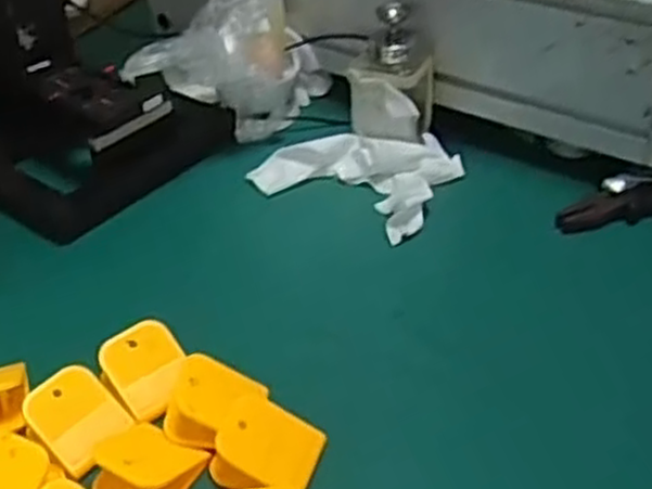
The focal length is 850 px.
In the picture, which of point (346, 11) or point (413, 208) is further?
point (346, 11)

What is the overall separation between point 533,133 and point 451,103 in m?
0.07

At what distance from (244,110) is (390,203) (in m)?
0.17

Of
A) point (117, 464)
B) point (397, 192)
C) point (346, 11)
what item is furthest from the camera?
point (346, 11)

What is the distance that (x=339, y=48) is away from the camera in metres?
0.74

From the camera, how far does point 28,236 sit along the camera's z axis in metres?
0.63

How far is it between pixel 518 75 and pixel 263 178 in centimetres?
20.9

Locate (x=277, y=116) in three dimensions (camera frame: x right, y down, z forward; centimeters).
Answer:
(-4.2, -10.7, 71.5)

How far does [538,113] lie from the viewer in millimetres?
664

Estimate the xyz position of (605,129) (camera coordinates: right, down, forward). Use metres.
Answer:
(0.198, -0.081, 0.630)

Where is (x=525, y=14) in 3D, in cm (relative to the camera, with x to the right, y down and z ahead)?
(14.0, -16.3, 62.4)

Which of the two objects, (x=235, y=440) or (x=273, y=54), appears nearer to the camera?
(x=235, y=440)

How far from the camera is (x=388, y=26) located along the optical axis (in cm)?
65.9

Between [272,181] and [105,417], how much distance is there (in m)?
0.27

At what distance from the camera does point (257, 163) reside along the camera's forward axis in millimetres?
683

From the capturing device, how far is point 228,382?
474 millimetres

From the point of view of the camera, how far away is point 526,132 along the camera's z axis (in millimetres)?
681

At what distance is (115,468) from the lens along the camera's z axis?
431 millimetres

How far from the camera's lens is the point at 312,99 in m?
0.78

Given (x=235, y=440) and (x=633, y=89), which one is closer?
(x=235, y=440)

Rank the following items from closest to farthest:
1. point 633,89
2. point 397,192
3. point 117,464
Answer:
point 117,464
point 633,89
point 397,192

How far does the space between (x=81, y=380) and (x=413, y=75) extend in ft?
1.13

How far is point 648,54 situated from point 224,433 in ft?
1.20
